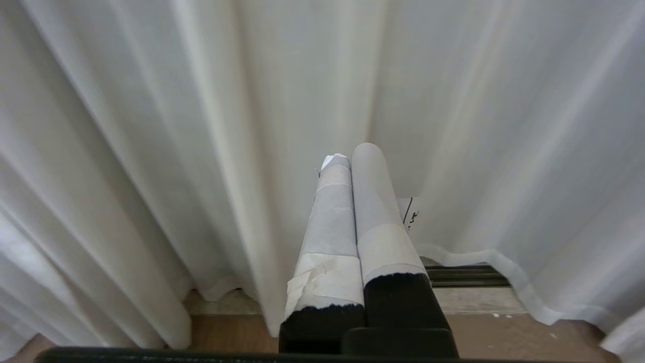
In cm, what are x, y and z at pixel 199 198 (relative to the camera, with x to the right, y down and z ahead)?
(-24.8, 3.1, 64.6)

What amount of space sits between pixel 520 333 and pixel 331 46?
86.1cm

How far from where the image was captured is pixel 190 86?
44.8 cm

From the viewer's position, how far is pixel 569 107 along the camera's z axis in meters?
0.54

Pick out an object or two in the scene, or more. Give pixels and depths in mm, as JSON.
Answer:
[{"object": "floor", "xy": [227, 333], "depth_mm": 881}, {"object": "hem", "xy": [483, 259], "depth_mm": 929}]

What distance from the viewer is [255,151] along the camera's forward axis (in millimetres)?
504

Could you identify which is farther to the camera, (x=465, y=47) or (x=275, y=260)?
(x=275, y=260)

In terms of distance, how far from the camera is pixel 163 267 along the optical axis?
0.73 meters

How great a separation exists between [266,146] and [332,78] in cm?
15.3

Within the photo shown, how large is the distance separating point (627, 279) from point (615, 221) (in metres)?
0.21

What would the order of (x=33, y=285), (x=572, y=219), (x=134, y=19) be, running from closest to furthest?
(x=134, y=19) → (x=33, y=285) → (x=572, y=219)

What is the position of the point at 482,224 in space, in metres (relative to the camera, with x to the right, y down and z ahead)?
(0.395, 0.103, 0.806)

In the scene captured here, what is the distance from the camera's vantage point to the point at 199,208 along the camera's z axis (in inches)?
26.35

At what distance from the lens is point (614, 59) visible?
0.48 meters

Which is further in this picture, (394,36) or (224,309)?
(224,309)

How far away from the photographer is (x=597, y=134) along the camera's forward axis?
0.57m

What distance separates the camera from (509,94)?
0.53 m

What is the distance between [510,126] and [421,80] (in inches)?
7.88
